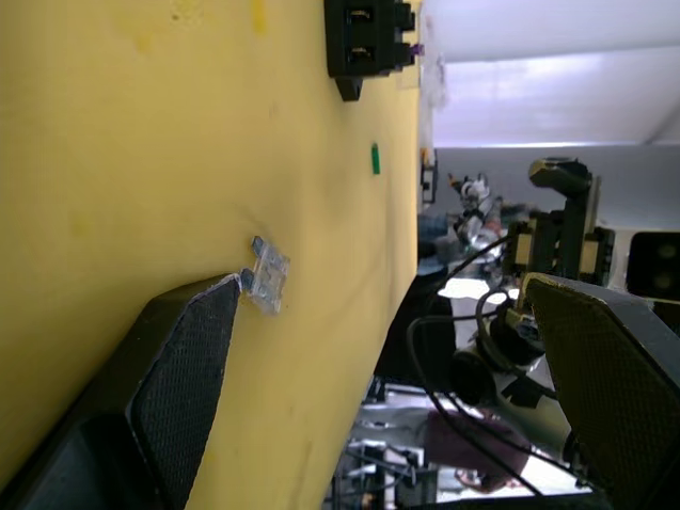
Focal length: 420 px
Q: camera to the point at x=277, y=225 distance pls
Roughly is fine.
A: 131 mm
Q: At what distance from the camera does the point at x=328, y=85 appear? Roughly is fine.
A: 187 mm
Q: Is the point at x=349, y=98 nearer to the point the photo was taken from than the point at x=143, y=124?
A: No
